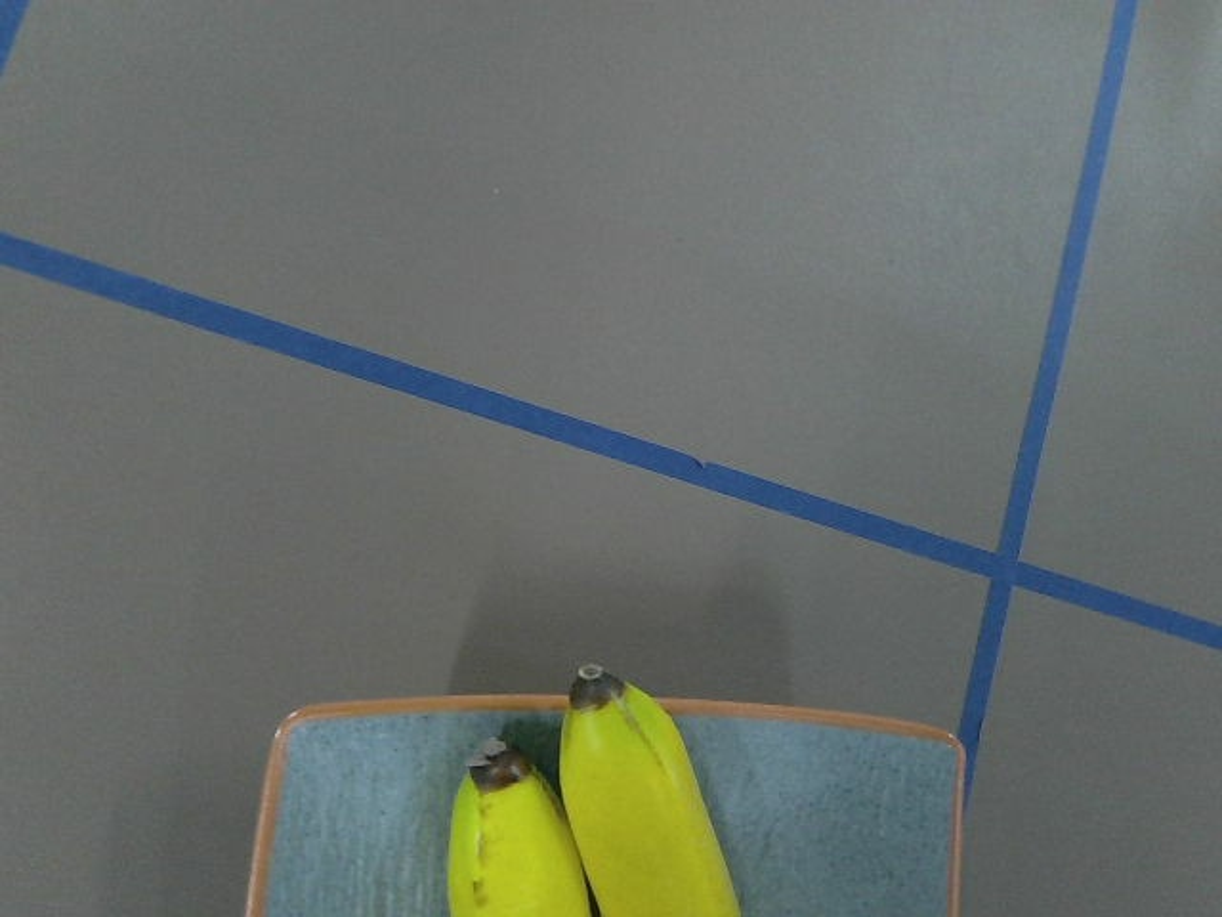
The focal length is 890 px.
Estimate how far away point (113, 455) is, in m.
0.29
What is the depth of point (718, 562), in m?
0.34
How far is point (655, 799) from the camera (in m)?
0.24
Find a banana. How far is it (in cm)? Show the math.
Location: (634, 803)
Edge pixels: (570, 822), (696, 778)
Span in pixels = √((696 - 570)² + (822 - 778)²) = 133 px
Real span ≈ 3.7 cm
Distance from the camera = focal length × real span / span in pixels = 890 × 3.7 / 133 = 24.8 cm
